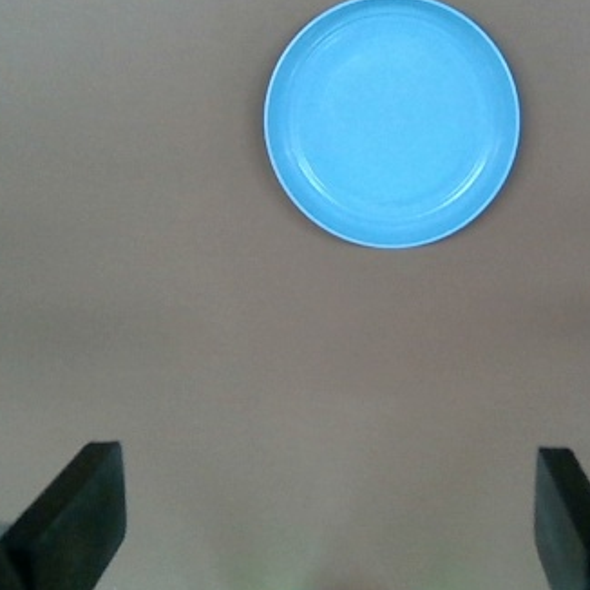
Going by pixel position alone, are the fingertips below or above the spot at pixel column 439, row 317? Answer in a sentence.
In the image, the fingertips are below the spot at pixel column 439, row 317.
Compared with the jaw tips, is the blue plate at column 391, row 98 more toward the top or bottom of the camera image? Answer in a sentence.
The blue plate at column 391, row 98 is nearer the top of the camera image than the jaw tips.
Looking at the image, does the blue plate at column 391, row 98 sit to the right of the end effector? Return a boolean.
true
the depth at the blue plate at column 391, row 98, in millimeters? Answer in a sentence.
The depth is 553 mm.
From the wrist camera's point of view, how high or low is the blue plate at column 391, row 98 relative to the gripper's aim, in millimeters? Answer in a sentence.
You need 101 mm up.
